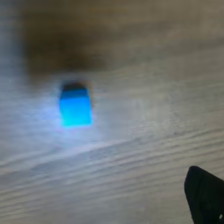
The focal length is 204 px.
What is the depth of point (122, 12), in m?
0.173
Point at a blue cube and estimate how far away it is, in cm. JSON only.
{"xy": [74, 108], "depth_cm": 17.0}
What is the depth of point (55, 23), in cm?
17.2
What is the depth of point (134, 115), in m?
0.205
